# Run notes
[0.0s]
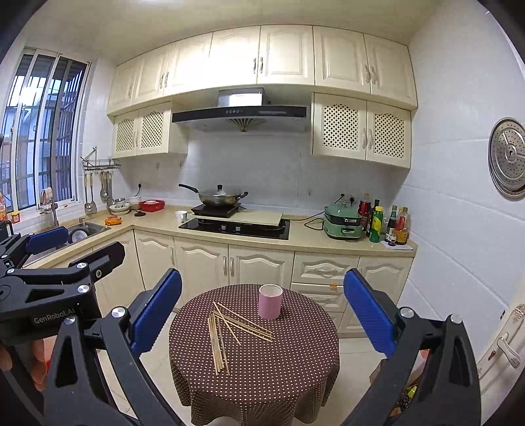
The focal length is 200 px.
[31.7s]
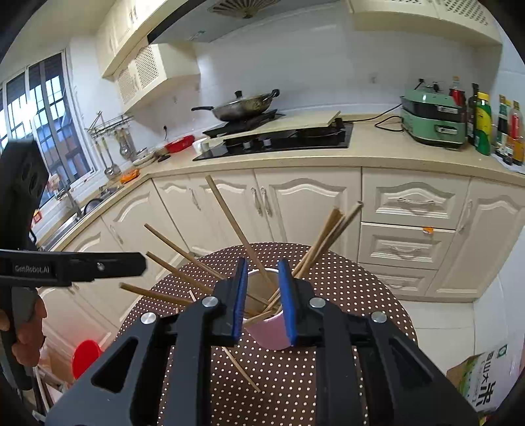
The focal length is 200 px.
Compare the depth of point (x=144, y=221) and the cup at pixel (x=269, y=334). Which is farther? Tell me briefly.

Point (x=144, y=221), I'd say.

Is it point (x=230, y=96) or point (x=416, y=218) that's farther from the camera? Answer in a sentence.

Point (x=230, y=96) is further.

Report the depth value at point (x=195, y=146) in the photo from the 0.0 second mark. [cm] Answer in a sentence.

I'd estimate 166.7 centimeters.

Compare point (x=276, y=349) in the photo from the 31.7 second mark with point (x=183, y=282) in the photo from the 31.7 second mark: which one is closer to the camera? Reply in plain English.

Point (x=276, y=349) in the photo from the 31.7 second mark, it seems.

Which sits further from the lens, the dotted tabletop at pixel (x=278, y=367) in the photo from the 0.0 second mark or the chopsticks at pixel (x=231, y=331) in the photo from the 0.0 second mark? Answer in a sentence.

The chopsticks are deeper.

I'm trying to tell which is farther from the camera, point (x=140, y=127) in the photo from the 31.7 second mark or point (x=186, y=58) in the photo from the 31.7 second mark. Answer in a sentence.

The farther one is point (x=140, y=127) in the photo from the 31.7 second mark.

